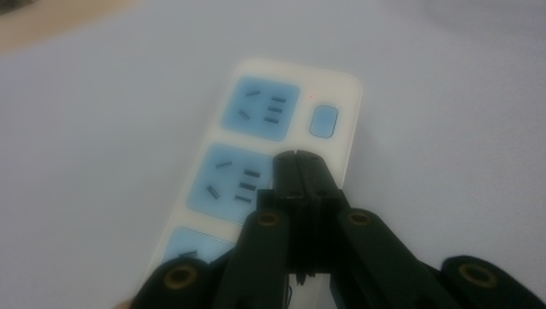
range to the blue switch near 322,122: 5 in.
